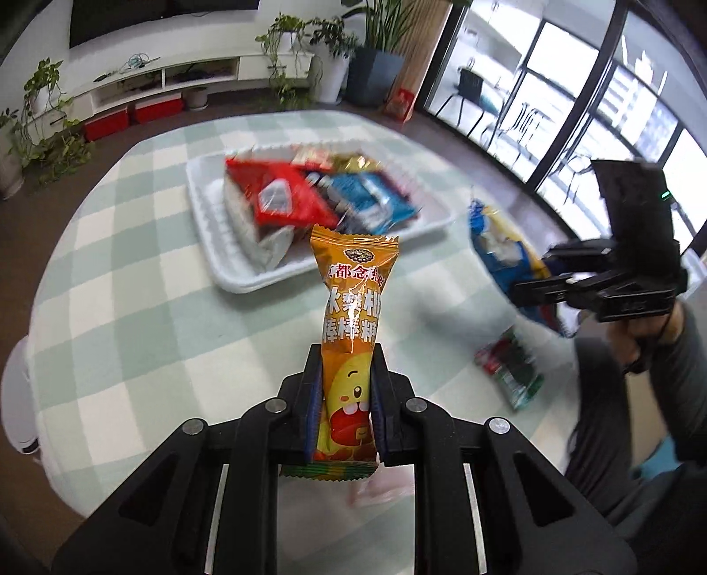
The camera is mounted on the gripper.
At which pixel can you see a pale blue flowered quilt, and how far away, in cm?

not in frame

Where in the image can you see any table?

column 132, row 319

